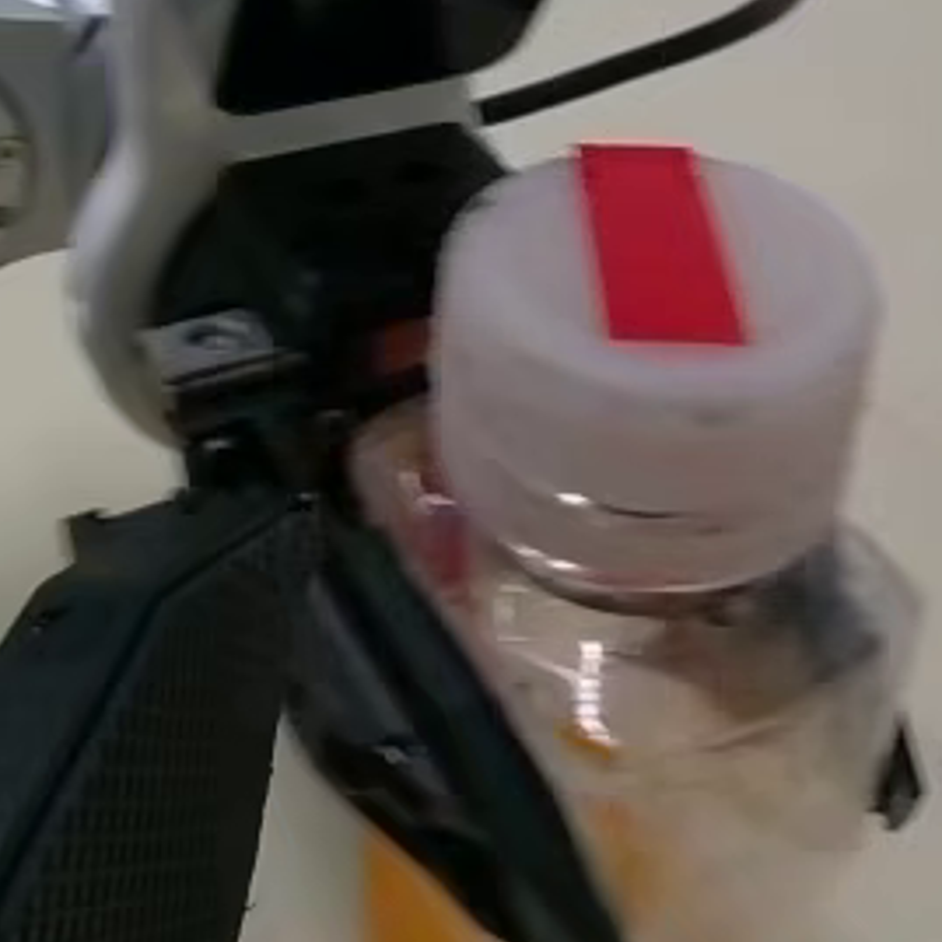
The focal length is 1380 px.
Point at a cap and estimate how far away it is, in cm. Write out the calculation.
Position in the image: (653, 334)
Endpoints: (435, 367), (866, 367)
Size in pixels = 866 - 435 = 431 px
Physical size ≈ 4.1 cm
Distance = focal length × physical size / size in pixels = 1380 × 4.1 / 431 = 13.1 cm
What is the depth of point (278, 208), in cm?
18.1
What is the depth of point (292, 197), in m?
0.182
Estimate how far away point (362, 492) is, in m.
0.159
